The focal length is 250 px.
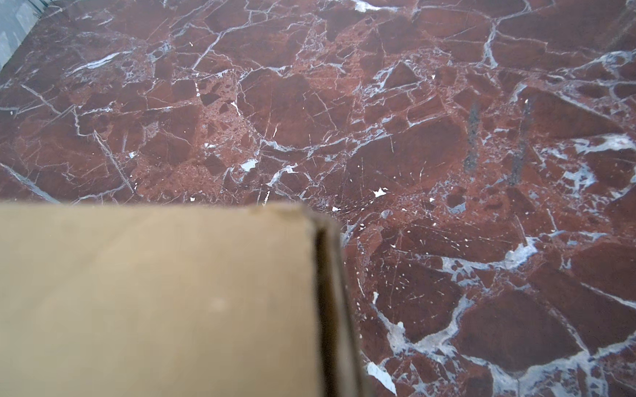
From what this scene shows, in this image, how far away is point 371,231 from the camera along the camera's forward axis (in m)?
0.26

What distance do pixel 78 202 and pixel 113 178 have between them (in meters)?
0.05

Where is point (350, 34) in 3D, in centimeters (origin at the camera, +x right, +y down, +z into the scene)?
(4.6, -22.4, 36.7)

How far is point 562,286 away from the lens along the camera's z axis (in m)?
0.22

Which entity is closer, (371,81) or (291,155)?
(291,155)

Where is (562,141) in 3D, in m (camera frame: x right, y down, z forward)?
(0.253, -0.055, 0.272)

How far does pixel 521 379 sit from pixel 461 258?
0.09m

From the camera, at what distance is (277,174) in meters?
0.29

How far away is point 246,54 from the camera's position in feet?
1.23

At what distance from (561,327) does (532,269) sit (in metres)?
0.04

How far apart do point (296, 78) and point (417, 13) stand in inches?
7.79

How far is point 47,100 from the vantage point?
39.2 cm

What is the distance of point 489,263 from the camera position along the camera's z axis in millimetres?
234

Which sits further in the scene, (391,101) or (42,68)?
(42,68)

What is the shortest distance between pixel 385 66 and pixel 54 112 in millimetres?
521

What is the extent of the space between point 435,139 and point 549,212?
0.12 m

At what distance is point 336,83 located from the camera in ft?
1.10

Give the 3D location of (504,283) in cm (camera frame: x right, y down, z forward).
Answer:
(16.4, 7.0, 22.6)

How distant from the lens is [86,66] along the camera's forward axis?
1.357 feet

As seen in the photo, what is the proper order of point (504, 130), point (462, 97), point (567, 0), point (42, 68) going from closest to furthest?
point (504, 130) < point (462, 97) < point (567, 0) < point (42, 68)

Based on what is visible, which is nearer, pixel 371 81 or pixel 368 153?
pixel 368 153

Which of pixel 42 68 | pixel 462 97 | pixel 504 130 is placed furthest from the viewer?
pixel 42 68

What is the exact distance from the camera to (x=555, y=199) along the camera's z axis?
0.25 m
